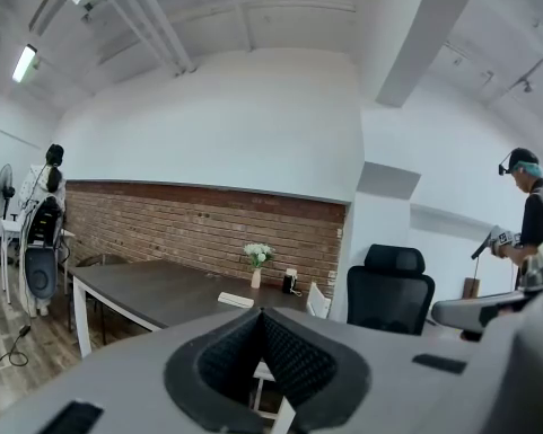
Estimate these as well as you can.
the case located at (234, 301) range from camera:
0.724 metres.
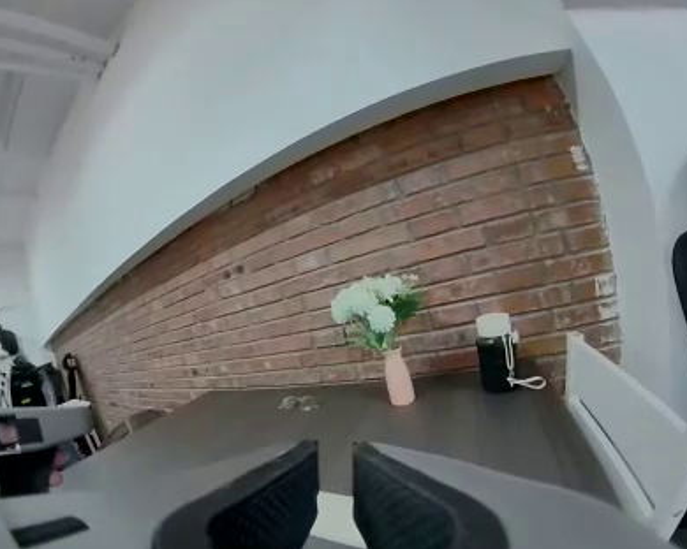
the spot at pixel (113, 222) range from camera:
1.036 metres.
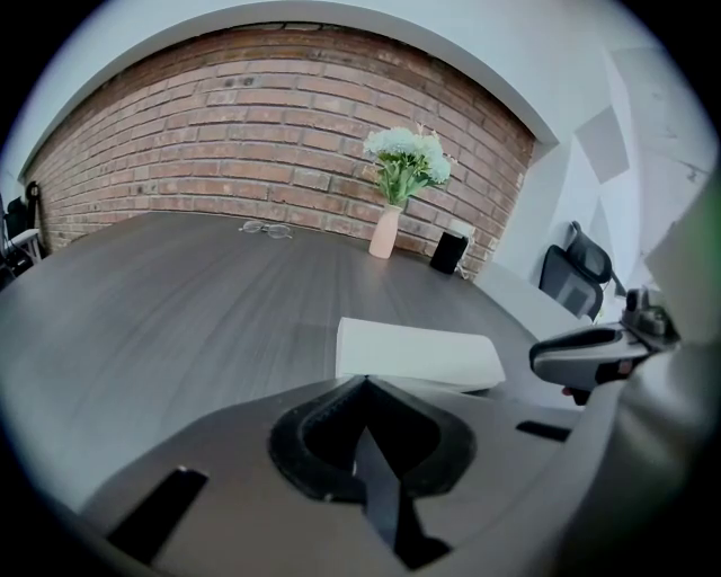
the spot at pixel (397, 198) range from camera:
0.338 metres.
